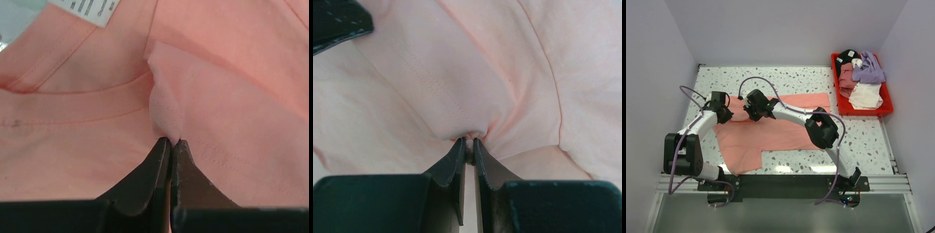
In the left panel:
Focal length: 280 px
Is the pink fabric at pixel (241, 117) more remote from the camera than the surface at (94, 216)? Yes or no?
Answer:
yes
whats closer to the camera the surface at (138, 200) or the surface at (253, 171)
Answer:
the surface at (138, 200)
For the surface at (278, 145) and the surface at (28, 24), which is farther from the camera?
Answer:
the surface at (278, 145)
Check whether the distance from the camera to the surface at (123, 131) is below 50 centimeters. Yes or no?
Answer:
yes
